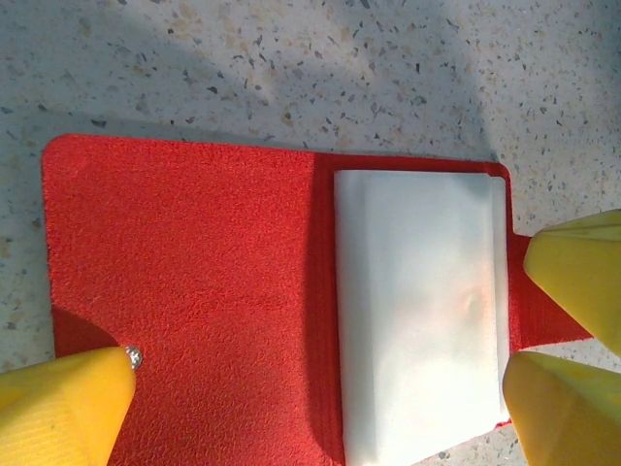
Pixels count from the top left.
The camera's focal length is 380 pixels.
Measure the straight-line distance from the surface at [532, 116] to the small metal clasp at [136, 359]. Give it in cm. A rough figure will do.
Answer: The distance is about 18 cm.
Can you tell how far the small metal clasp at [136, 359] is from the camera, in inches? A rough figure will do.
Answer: About 4 in from the camera.
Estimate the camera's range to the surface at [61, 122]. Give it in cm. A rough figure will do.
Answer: Roughly 9 cm from the viewpoint.
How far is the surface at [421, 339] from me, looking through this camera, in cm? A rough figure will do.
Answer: 13 cm.
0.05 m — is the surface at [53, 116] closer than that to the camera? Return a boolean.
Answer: False
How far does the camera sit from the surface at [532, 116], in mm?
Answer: Estimated at 164 mm.
